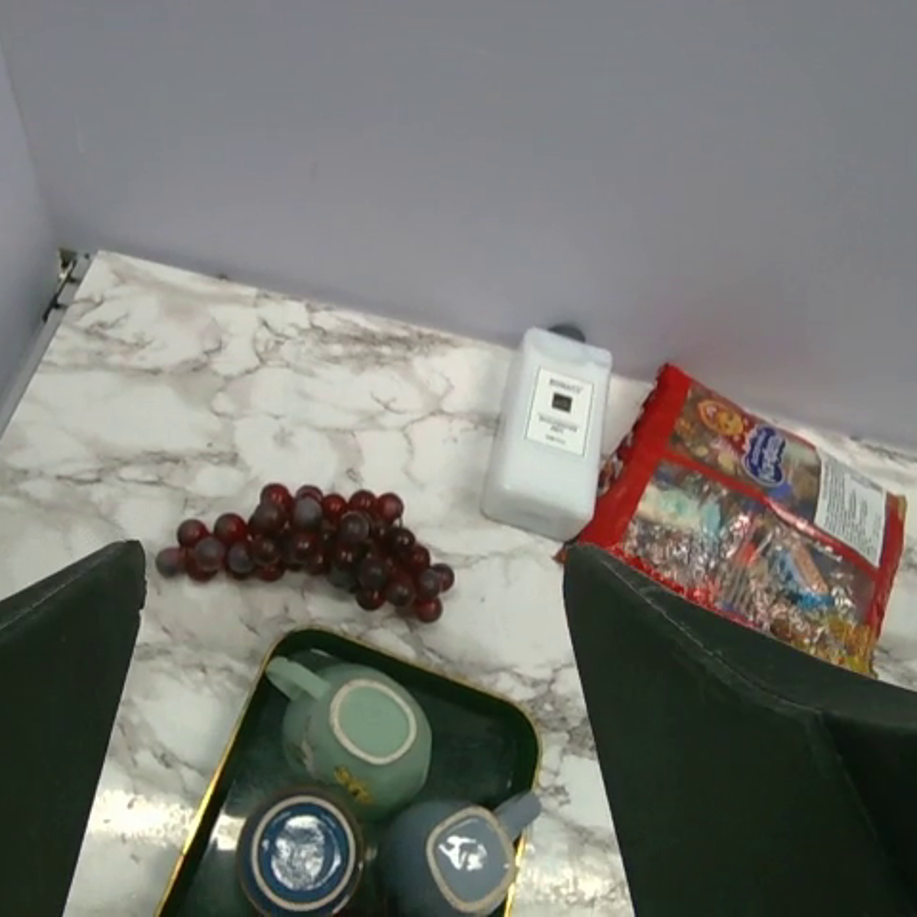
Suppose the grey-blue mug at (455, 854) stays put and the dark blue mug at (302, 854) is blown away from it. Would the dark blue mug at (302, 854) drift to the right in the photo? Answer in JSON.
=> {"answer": "no"}
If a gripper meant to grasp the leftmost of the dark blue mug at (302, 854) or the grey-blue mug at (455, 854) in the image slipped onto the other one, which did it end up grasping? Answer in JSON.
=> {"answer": "the grey-blue mug"}
